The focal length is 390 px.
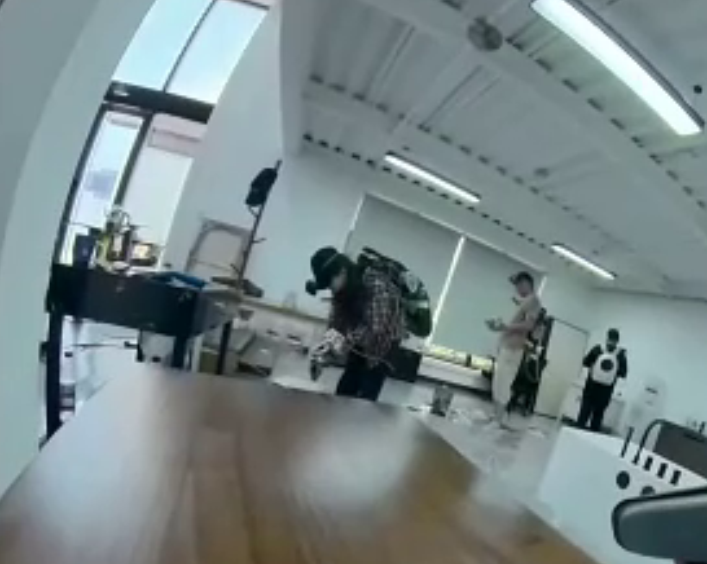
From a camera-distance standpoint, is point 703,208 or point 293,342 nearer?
point 703,208

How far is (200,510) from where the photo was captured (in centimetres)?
35.4

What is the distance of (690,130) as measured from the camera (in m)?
1.789

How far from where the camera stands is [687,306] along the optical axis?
12.561 feet

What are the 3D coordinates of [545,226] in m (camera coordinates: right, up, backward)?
(2.253, 0.812, -4.682)

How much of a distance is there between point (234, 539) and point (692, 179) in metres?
3.724

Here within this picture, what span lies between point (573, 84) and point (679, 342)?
136.21 inches

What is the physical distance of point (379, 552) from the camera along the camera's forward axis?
1.051 ft

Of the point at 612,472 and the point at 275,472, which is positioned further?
the point at 612,472

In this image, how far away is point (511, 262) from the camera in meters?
5.238

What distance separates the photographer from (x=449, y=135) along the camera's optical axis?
4.256 m

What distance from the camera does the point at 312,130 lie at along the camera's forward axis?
5.695 metres

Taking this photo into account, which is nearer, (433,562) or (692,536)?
(692,536)

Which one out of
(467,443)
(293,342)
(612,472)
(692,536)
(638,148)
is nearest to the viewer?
(692,536)

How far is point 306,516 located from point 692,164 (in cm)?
349.6

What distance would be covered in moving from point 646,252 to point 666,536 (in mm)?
5287

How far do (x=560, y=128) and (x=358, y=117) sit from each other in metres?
2.064

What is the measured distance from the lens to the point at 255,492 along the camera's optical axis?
0.408 metres

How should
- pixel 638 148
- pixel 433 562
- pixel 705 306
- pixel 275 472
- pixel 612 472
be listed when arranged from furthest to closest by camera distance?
pixel 705 306, pixel 638 148, pixel 612 472, pixel 275 472, pixel 433 562

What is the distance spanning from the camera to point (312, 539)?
0.331 metres

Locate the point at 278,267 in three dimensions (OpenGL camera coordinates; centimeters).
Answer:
(-100.2, 20.2, -589.8)

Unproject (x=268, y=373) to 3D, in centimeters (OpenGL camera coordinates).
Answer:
(-85.7, -84.8, -408.2)

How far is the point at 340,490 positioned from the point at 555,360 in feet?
15.385
